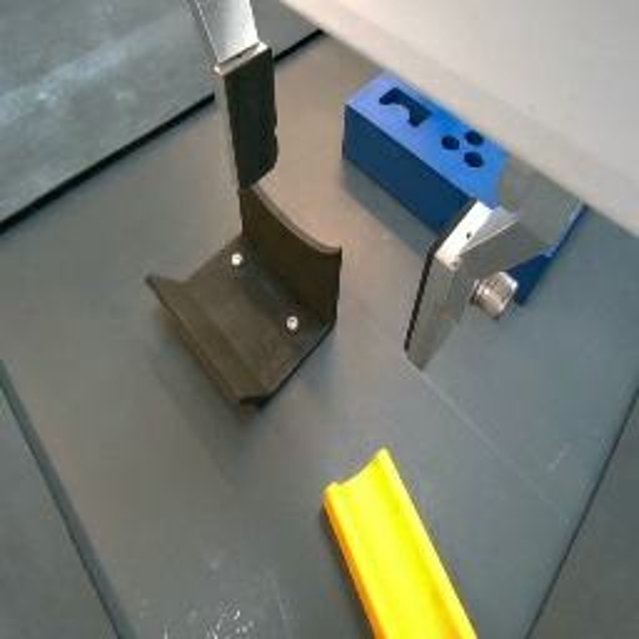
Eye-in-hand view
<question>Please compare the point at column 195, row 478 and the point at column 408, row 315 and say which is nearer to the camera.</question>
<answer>point at column 195, row 478</answer>
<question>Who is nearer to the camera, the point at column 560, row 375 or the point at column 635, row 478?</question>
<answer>point at column 635, row 478</answer>
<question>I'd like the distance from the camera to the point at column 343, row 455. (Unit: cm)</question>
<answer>29.2</answer>
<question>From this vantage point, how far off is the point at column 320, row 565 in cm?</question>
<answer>25.9</answer>
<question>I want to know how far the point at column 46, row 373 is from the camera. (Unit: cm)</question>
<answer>31.8</answer>
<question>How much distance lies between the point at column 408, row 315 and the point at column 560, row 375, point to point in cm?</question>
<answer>13.1</answer>
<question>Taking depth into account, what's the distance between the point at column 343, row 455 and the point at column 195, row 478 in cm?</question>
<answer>10.9</answer>
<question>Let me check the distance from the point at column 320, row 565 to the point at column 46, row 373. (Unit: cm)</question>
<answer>24.9</answer>
